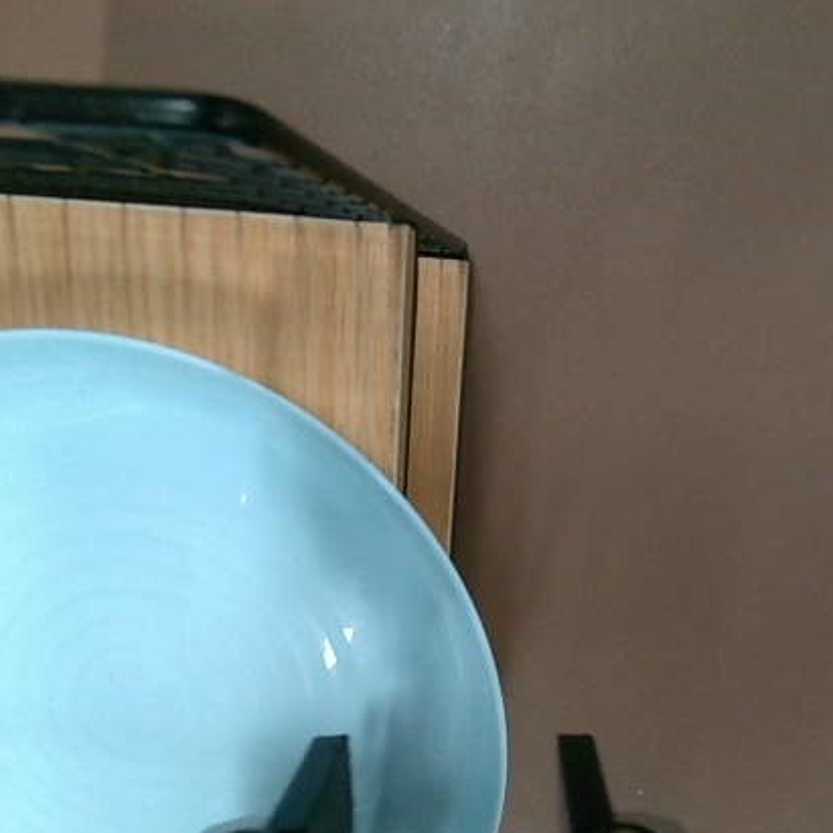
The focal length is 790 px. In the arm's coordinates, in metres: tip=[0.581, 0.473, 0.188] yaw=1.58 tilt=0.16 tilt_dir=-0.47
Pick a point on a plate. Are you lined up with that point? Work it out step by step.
Plate: pixel (130, 578)
Going straight down, the gripper lands at: (458, 743)
Offset right in the image ≈ -0.076 m
Offset up in the image ≈ 0.035 m
Image right, in the arm's axes = (cos(yaw), sin(yaw)) = (cos(1.58), sin(1.58)) = (-0.009, 1.000)
Image up, in the arm's axes = (-sin(yaw), cos(yaw)) = (-1.000, -0.009)
Move = offset right × image right + offset up × image up = -0.076 × (-0.009, 1.000) + 0.035 × (-1.000, -0.009) = (-0.034, -0.076) m
Goal = tip + move = (0.581, 0.473) + (-0.034, -0.076) = (0.547, 0.397) m
Distance to move = √((-0.034)² + (-0.076)²) = 0.083 m
Lined up (within 0.02 m)? 0.083 ≥ 0.02, so no
